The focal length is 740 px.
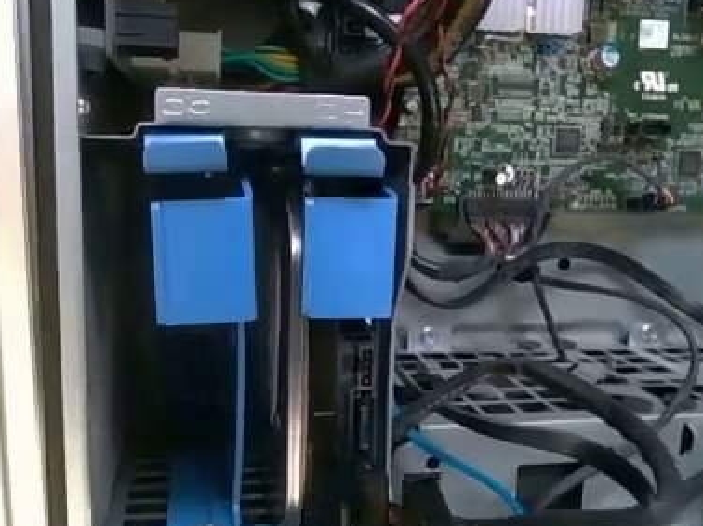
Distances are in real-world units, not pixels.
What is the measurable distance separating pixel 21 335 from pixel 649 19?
290mm

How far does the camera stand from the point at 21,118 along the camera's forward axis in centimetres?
27.6

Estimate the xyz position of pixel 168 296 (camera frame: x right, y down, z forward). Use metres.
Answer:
(-0.038, 0.007, 0.150)

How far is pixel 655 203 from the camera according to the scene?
1.062ft

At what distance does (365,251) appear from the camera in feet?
0.498

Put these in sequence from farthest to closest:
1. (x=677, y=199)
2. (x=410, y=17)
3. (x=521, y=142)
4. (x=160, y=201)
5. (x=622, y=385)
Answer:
1. (x=677, y=199)
2. (x=521, y=142)
3. (x=622, y=385)
4. (x=410, y=17)
5. (x=160, y=201)

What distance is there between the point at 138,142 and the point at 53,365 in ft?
0.157

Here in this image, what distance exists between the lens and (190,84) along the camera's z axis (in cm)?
20.2

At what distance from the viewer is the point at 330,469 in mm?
164

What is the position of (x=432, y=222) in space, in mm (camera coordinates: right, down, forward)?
(34, -17, 313)

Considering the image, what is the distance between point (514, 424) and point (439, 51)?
11.9 cm

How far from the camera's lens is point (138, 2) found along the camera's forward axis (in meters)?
0.158

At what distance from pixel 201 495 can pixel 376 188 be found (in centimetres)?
11.7

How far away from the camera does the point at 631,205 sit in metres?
0.325

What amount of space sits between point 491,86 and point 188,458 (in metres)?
0.187

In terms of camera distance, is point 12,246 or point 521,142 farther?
point 521,142

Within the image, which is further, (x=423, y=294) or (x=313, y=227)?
(x=423, y=294)

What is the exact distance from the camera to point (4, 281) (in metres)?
0.282

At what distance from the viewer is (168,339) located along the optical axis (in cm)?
29.1

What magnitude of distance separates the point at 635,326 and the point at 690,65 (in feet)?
0.382

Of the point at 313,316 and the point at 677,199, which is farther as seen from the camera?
the point at 677,199

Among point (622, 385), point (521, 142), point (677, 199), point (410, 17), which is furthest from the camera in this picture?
point (677, 199)

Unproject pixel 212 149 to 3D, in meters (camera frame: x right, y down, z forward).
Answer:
(-0.027, -0.022, 0.145)
